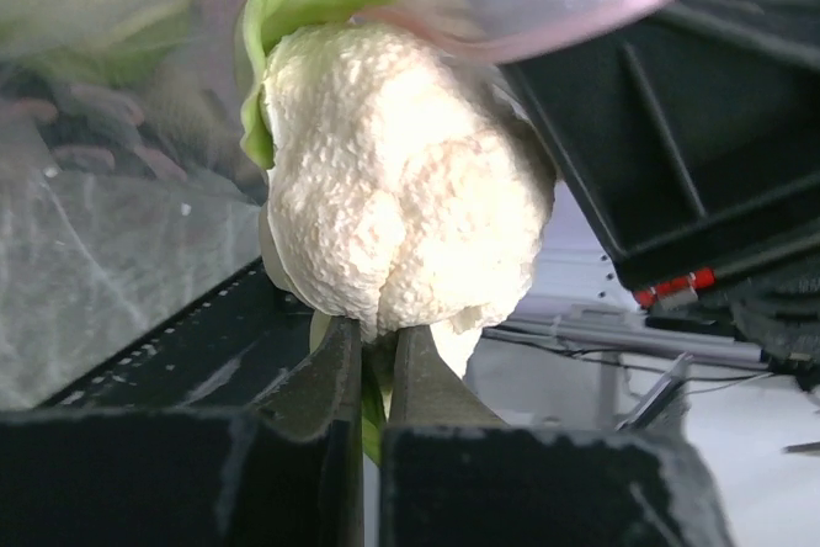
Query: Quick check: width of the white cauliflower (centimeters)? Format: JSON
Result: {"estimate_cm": 8.0}
